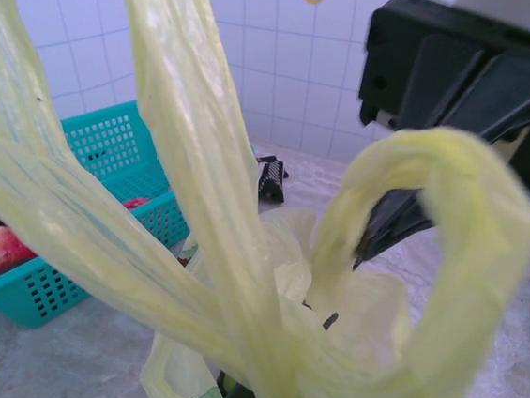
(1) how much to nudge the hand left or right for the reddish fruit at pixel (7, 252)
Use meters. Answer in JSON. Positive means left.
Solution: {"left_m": 0.307}
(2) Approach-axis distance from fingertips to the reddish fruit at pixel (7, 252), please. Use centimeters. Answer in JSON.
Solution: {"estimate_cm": 25.5}
